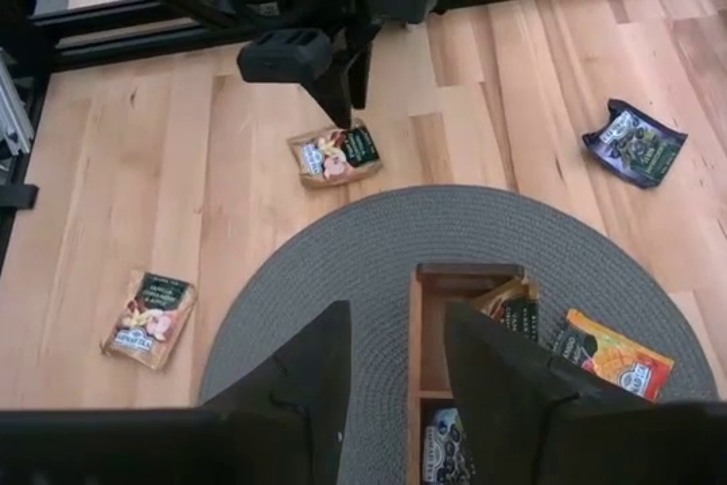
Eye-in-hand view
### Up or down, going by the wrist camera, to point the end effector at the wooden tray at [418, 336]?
That's a move down.

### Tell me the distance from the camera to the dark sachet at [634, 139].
About 370 mm from the camera.

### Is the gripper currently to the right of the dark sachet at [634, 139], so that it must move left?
No.

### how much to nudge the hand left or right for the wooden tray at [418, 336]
Roughly 27 mm right.

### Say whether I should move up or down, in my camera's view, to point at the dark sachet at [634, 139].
The gripper should go up.

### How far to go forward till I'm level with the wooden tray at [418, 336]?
154 mm along the approach axis.

